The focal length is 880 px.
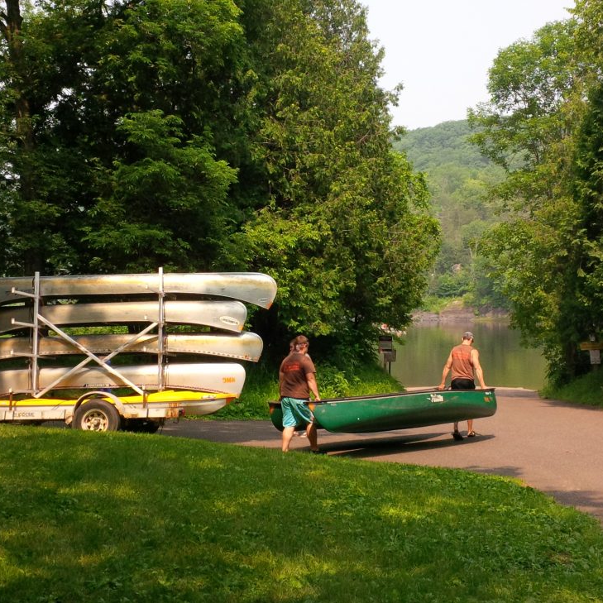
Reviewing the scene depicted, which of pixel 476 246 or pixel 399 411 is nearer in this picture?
pixel 399 411

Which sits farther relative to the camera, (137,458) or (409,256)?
(409,256)

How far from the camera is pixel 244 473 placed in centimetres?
980

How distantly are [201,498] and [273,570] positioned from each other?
2288 mm

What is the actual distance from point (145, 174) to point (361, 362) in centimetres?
1480

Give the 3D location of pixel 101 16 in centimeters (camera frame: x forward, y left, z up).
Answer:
(2375, 547, 780)

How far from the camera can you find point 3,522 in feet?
22.4

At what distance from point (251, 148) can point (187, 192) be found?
5.70m

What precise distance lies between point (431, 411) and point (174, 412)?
14.2 feet

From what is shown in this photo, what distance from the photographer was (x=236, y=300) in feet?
56.6

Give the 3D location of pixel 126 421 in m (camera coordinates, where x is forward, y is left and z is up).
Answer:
(15.33, 3.03, -2.07)

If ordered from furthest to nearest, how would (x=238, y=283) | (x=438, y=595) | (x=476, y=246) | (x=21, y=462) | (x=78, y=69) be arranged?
(x=476, y=246) > (x=78, y=69) > (x=238, y=283) > (x=21, y=462) > (x=438, y=595)

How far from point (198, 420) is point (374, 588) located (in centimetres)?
1496

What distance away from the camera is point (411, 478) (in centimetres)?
1031

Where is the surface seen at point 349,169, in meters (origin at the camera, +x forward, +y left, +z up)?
(29.87, -1.64, 4.53)

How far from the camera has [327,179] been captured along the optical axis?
29.1m

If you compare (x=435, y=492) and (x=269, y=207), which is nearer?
(x=435, y=492)

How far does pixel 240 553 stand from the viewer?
21.3ft

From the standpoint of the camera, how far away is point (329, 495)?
8.96 m

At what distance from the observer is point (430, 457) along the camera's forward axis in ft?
46.2

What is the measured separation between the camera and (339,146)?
29.9 m

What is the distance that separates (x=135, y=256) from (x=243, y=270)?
3.77 m

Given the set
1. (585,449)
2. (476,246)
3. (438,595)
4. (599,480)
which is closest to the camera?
(438,595)
